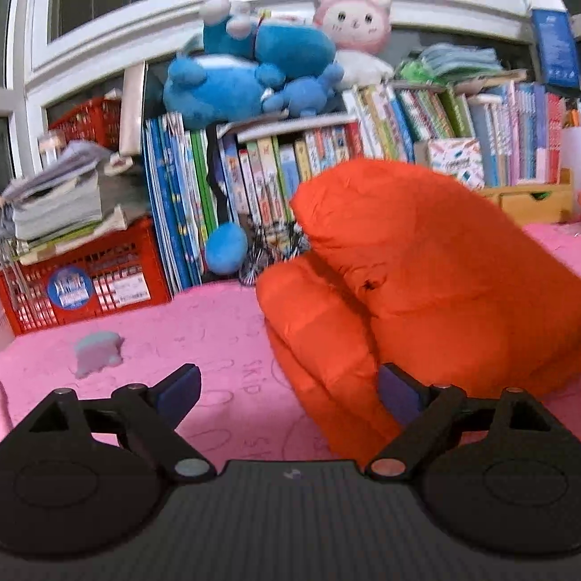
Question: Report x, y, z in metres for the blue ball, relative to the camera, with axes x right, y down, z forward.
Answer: (-0.095, -0.063, 0.481)

